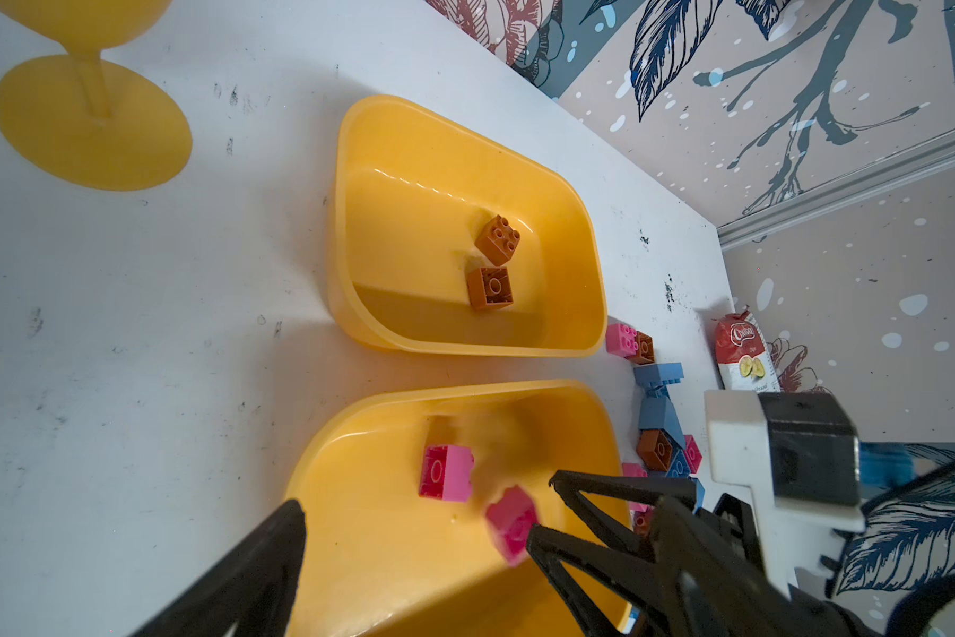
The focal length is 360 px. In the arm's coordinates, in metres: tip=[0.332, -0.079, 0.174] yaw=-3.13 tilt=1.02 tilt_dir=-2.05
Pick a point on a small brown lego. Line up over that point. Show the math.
Small brown lego: pixel (498, 240)
Where the gripper would land: (316, 486)
Gap right in the picture ≈ 0.123 m
Gap up in the picture ≈ 0.191 m
Picture right, in the arm's axes = (cos(yaw), sin(yaw)) = (cos(-3.13), sin(-3.13)) = (-1.000, -0.012)
Picture up, in the arm's axes = (-sin(yaw), cos(yaw)) = (0.012, -1.000)
Move = gap right · picture right + gap up · picture up = 0.123 · (-1.000, -0.012) + 0.191 · (0.012, -1.000) = (-0.121, -0.192) m
Goal = tip + move = (0.332, -0.079) + (-0.121, -0.192) = (0.211, -0.271) m
Length of the move = √((-0.121)² + (-0.192)²) = 0.227 m
Lined up before moving (within 0.02 m)? 0.227 ≥ 0.02, so no
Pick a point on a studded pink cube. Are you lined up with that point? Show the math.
Studded pink cube: pixel (623, 346)
Where the gripper would land: (316, 486)
Gap right in the picture ≈ 0.318 m
Gap up in the picture ≈ 0.131 m
Picture right, in the arm's axes = (cos(yaw), sin(yaw)) = (cos(-3.13), sin(-3.13)) = (-1.000, -0.012)
Picture up, in the arm's axes = (-sin(yaw), cos(yaw)) = (0.012, -1.000)
Move = gap right · picture right + gap up · picture up = 0.318 · (-1.000, -0.012) + 0.131 · (0.012, -1.000) = (-0.316, -0.135) m
Goal = tip + move = (0.332, -0.079) + (-0.316, -0.135) = (0.016, -0.214) m
Length of the move = √((-0.316)² + (-0.135)²) = 0.344 m
Lined up (within 0.02 m)? 0.344 ≥ 0.02, so no
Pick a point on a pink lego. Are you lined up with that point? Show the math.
Pink lego: pixel (449, 461)
Where the gripper would land: (316, 486)
Gap right in the picture ≈ 0.072 m
Gap up in the picture ≈ 0.013 m
Picture right, in the arm's axes = (cos(yaw), sin(yaw)) = (cos(-3.13), sin(-3.13)) = (-1.000, -0.012)
Picture up, in the arm's axes = (-sin(yaw), cos(yaw)) = (0.012, -1.000)
Move = gap right · picture right + gap up · picture up = 0.072 · (-1.000, -0.012) + 0.013 · (0.012, -1.000) = (-0.072, -0.014) m
Goal = tip + move = (0.332, -0.079) + (-0.072, -0.014) = (0.260, -0.093) m
Length of the move = √((-0.072)² + (-0.014)²) = 0.073 m
Lined up (within 0.02 m)? 0.073 ≥ 0.02, so no
